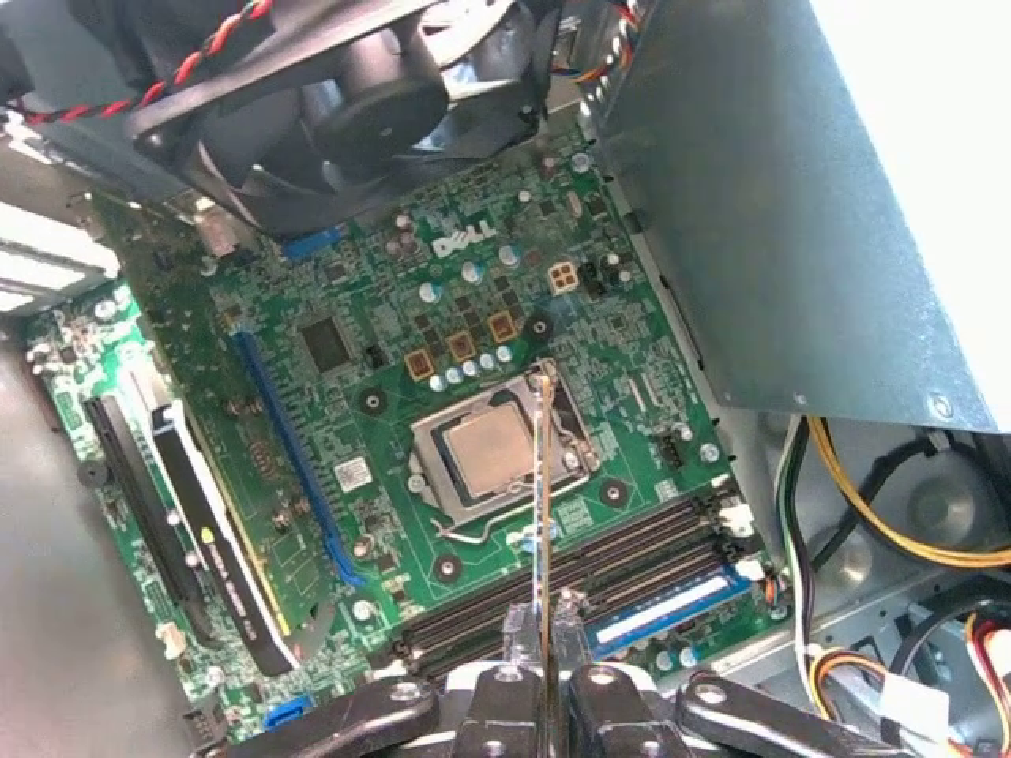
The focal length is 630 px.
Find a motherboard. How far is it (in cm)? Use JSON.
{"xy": [300, 417], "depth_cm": 25.8}
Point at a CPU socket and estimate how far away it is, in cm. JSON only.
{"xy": [471, 454], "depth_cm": 25.3}
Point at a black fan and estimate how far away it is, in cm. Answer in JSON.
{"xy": [332, 111], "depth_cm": 14.6}
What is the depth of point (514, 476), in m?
0.25
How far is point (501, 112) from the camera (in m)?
0.19
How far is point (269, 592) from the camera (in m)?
0.18
